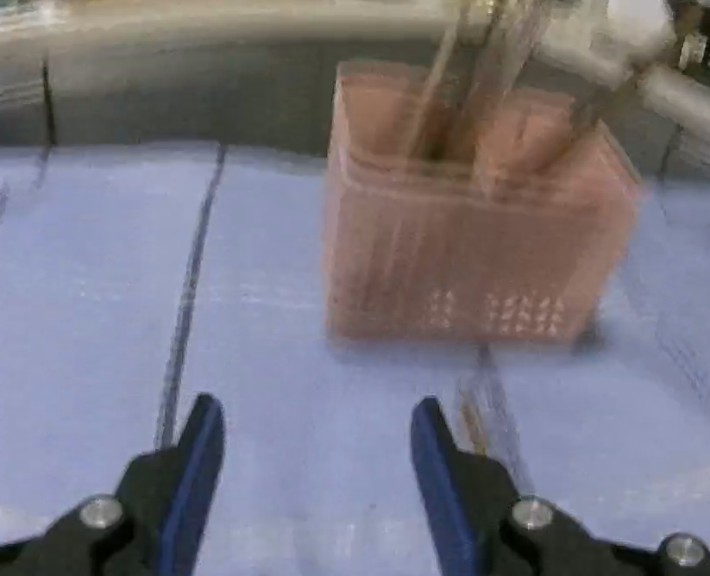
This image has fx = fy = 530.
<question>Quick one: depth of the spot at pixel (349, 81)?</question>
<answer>27.7 centimetres or so.</answer>
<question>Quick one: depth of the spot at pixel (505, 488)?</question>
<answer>8.8 centimetres or so.</answer>
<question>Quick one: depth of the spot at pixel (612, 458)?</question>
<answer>25.2 centimetres or so.</answer>
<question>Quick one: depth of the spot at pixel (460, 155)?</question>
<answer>28.5 centimetres or so.</answer>
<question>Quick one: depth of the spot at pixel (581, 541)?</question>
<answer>7.1 centimetres or so.</answer>
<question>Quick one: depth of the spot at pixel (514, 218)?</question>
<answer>24.0 centimetres or so.</answer>
